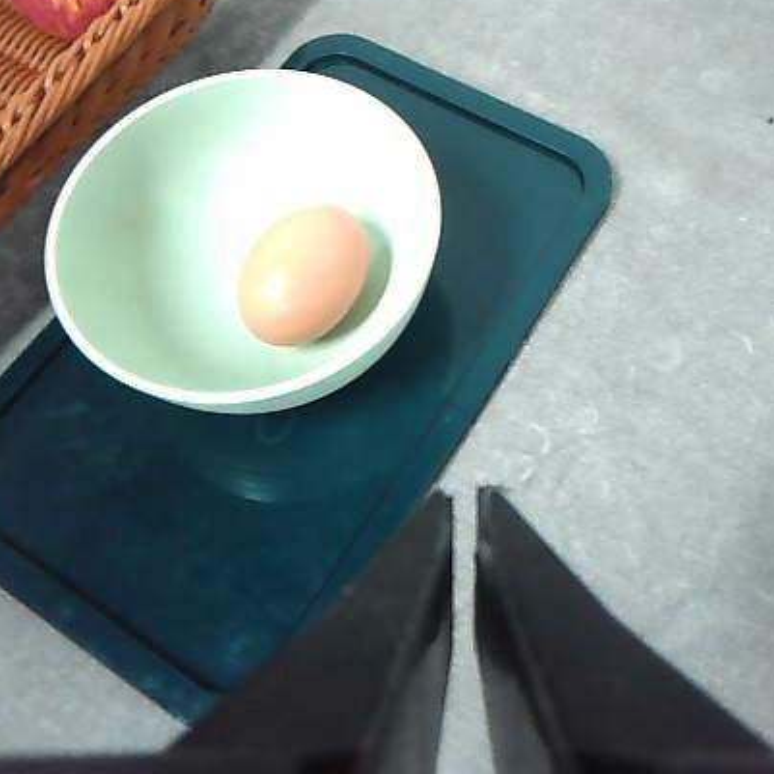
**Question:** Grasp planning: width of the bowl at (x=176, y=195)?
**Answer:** 13.2cm

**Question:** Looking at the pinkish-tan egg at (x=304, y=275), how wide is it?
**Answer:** 5.6cm

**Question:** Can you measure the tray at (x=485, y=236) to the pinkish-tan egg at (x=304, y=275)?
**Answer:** 8.9cm

